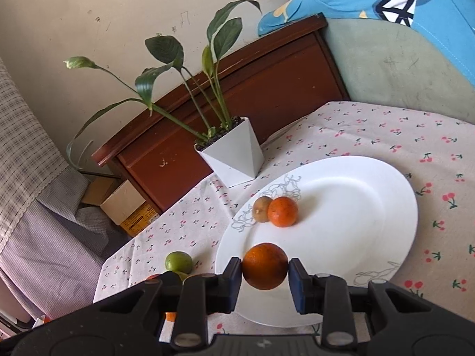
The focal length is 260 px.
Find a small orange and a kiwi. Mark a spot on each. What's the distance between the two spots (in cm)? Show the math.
Small orange: at (282, 212), depth ~ 25.5 cm
Kiwi: at (261, 209), depth ~ 27.9 cm
Offset in the image plane ~ 2.2 cm
Depth offset = 27.9 - 25.5 = 2.4 cm
Distance = sqrt(offset in the image plane**2 + depth offset**2) = sqrt(2.2**2 + 2.4**2) = 3.3 cm
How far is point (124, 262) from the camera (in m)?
0.403
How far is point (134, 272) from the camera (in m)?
0.364
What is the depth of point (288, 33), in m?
0.391
